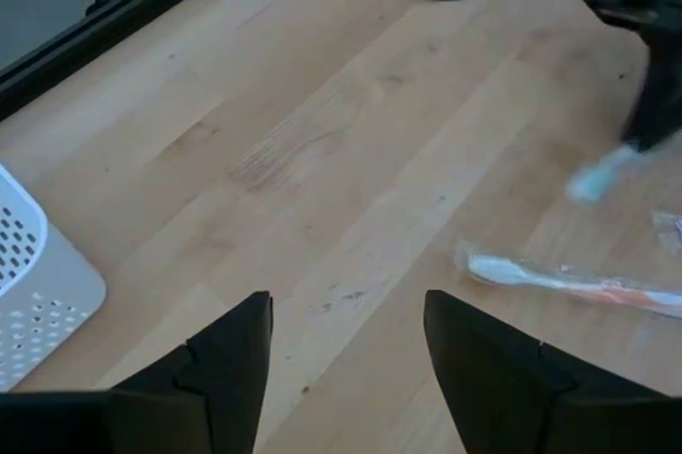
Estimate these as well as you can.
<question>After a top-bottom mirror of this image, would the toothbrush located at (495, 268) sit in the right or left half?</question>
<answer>right</answer>
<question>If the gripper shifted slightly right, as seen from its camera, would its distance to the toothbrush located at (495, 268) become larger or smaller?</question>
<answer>smaller</answer>
